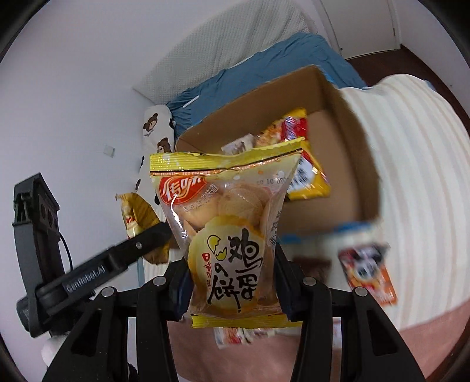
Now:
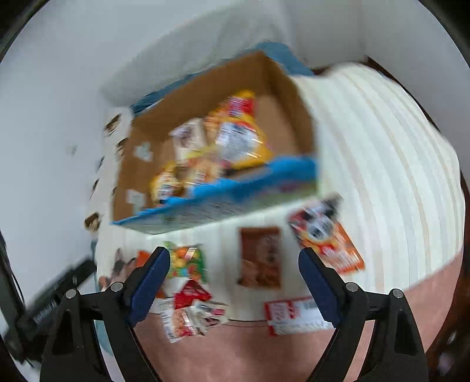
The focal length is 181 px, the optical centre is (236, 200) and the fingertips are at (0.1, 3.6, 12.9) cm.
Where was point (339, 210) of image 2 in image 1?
[385, 257]
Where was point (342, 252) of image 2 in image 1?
[381, 292]
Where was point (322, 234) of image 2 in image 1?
[367, 275]
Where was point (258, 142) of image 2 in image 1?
[313, 172]
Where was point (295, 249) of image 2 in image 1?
[341, 282]
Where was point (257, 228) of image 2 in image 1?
[310, 258]
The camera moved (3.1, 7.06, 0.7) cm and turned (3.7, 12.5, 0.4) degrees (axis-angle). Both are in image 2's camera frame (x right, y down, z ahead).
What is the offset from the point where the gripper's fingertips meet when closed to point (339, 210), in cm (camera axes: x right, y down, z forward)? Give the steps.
Match in image 1: (385, 257)
Lens distortion: too large to triangulate
Depth ≈ 22.9 cm
Right of the camera ≈ 14.7 cm
Down from the camera ≈ 1.5 cm
Offset = (right, down, depth) - fingertips = (14.7, 1.5, 22.9) - (0.1, 3.6, 12.9) = (14.6, -2.1, 10.0) cm
Between the fingers? no
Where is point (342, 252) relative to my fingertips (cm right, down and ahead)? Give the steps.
Match in image 1: (381, 292)
Lens distortion: too large to triangulate
Depth ≈ 21.5 cm
Right of the camera ≈ 15.0 cm
Down from the camera ≈ 7.3 cm
Offset = (right, down, depth) - fingertips = (15.0, 7.3, 21.5) - (0.1, 3.6, 12.9) = (14.9, 3.7, 8.6) cm
Between the fingers? no
